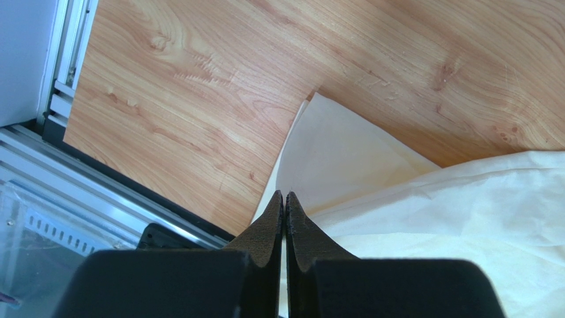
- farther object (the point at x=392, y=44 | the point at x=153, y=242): The point at x=153, y=242
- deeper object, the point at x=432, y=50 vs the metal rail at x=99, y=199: The metal rail at x=99, y=199
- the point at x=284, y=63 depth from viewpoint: 28.1 cm
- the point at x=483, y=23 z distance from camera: 24.9 cm
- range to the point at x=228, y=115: 30.8 cm
